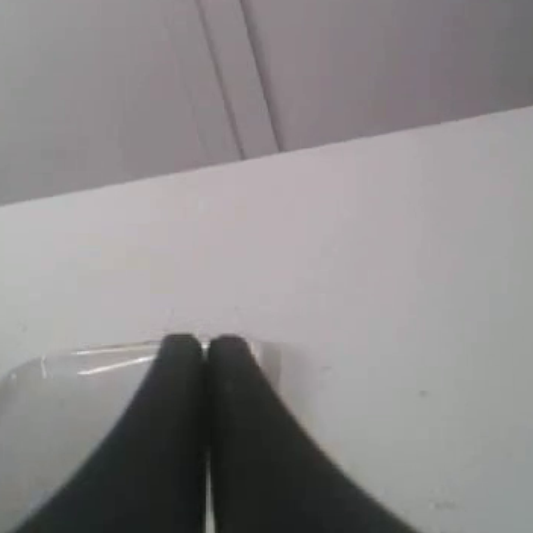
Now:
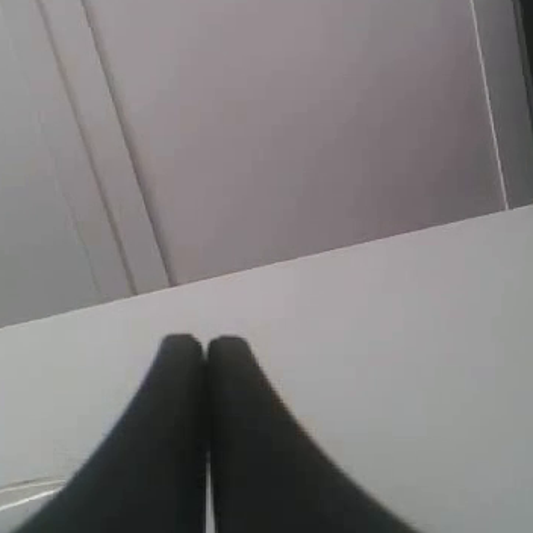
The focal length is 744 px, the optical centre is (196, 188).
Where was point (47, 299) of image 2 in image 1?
[153, 155]
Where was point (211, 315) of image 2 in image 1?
[328, 185]
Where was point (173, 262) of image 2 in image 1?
[280, 123]
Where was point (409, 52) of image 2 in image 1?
out of view
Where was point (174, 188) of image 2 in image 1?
[286, 45]
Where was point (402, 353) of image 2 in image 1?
out of view
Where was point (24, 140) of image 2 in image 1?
out of view
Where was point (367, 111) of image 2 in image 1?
out of view
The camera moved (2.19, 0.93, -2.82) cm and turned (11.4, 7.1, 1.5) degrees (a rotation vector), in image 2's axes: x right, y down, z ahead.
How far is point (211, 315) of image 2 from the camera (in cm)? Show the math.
In image 1: (328, 185)
Lens distortion: small
Corrected for the turn = (328, 185) rotated by (-11.4, -7.1, -1.5) degrees = (238, 332)
Shift in x = 238 − 211 = 27 px
Pixels from centre = 238 − 196 = 42 px
Depth = (focal length × move right − pixels from centre × move ahead) / shift = (744 × 2.19 − 42 × (-2.82)) / 27 = (1629.36 − (-118.44)) / 27 = 1747.8 / 27 = 64.7 cm
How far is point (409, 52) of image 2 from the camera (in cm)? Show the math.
In image 1: out of view, so can't triangulate
Depth by eye ≈ 99.7 cm
